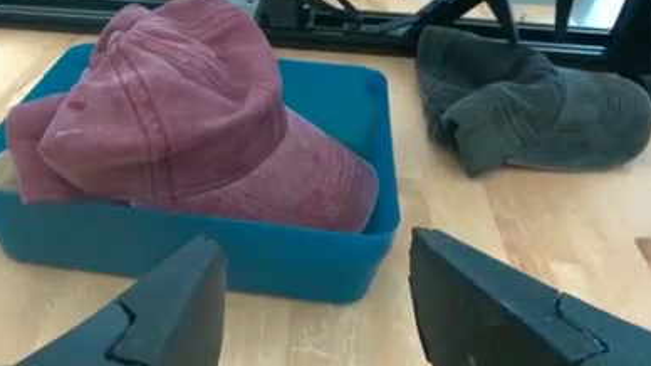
If the camera had to face the grey hat @ (x=529, y=113) squarely, which way would it rotate, left or right?
right
To centre the maroon hat @ (x=178, y=135) by trimming the frame, which side should I trim, right or left?
right
From the camera's view, is it false that the maroon hat @ (x=178, y=135) is to the right of the gripper?
yes
To set a sponge in the opposite half of the image from the grey hat @ (x=529, y=113), should the robot put it in the left or right half?
left
